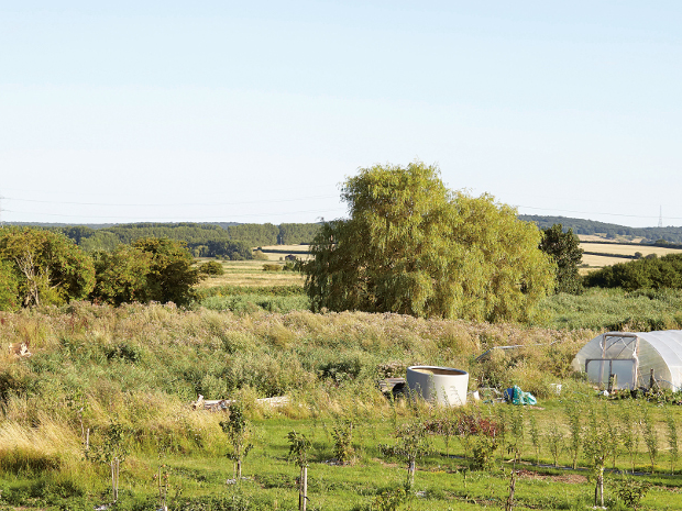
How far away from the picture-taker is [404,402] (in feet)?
63.7

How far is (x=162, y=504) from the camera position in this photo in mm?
11593

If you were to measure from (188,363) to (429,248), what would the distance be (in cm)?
1910

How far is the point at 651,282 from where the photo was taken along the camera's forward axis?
66069 millimetres

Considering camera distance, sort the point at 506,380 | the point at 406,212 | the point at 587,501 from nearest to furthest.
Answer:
the point at 587,501, the point at 506,380, the point at 406,212

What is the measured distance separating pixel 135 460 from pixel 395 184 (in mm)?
28989

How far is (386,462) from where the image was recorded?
15.3m

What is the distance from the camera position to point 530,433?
17375mm

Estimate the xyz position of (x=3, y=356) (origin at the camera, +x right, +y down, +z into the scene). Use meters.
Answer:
(-9.87, 3.00, 23.91)

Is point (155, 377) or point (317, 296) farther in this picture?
point (317, 296)

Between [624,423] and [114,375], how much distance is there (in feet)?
44.1

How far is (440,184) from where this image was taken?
140ft

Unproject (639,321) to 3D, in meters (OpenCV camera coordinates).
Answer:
(14.83, 3.27, 38.73)

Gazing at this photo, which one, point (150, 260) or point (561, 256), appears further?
point (561, 256)

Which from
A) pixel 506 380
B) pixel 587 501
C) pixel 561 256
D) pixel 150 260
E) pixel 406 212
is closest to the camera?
pixel 587 501

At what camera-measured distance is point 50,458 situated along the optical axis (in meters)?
14.1

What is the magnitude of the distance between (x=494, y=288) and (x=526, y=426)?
24.9m

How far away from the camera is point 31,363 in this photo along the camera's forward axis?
2312 cm

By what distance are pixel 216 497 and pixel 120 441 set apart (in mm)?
1970

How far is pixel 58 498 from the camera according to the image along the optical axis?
41.4ft

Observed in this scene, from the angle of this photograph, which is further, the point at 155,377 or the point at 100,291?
the point at 100,291

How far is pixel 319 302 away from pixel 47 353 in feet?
63.2

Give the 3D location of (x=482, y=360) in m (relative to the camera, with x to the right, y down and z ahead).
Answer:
(4.66, 3.48, 25.90)
